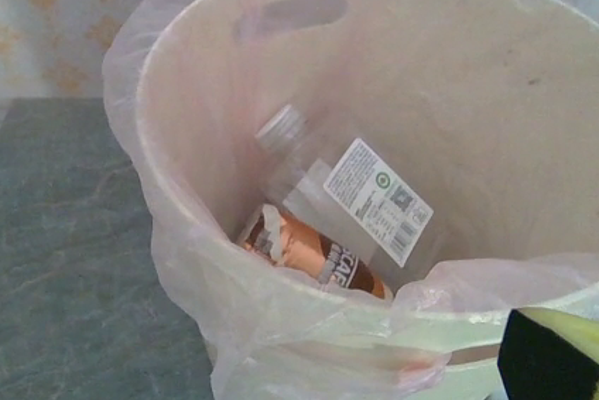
[request] Straight-line distance from the fingertips of the gripper to the bin located at (565, 147): at most 13 cm? Yes or no?
[reply] no
[request] So, is the orange-brown bottle located at (318, 250) currently left of my fingers? Yes or no?
[reply] no
[request] Hey, if I nudge the gripper 50 cm forward, are the fingertips going to end up past the orange-brown bottle located at (318, 250)? Yes or no?
[reply] yes
